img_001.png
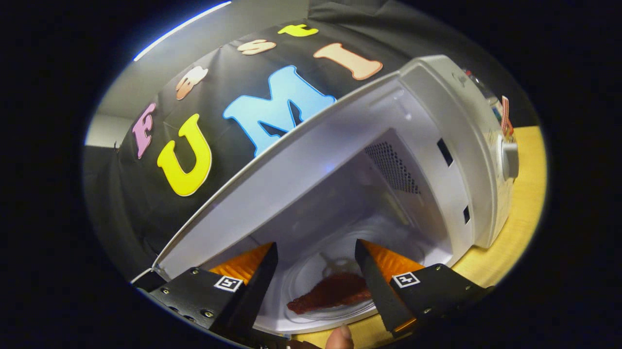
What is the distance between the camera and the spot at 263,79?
About 47.1 cm.
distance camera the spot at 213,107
That's 48.2 cm.
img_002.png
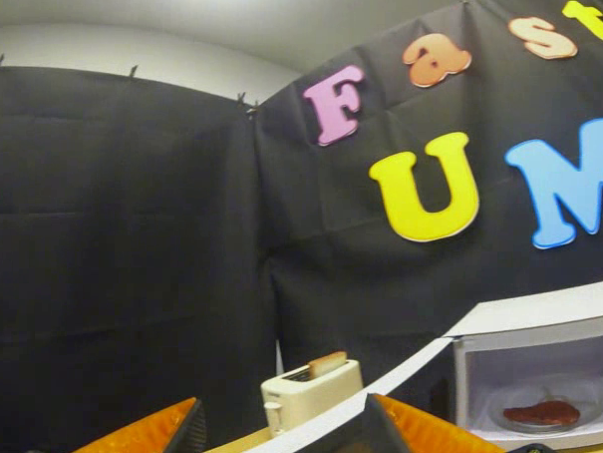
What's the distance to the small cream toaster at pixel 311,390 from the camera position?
Depth: 50.5 cm.
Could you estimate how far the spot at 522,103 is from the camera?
The spot at 522,103 sits about 67.4 cm away.
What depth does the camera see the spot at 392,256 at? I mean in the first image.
The depth is 10.2 cm.
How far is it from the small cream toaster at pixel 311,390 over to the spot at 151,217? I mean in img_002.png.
Straight line: 73.6 cm.
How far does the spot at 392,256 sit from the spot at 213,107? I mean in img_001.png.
I get 72.8 cm.
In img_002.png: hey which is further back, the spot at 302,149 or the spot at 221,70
The spot at 221,70 is the farther one.
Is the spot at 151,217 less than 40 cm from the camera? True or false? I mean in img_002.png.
false
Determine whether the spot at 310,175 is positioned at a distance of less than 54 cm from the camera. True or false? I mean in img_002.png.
false
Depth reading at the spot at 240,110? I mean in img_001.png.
Its depth is about 47.6 cm.
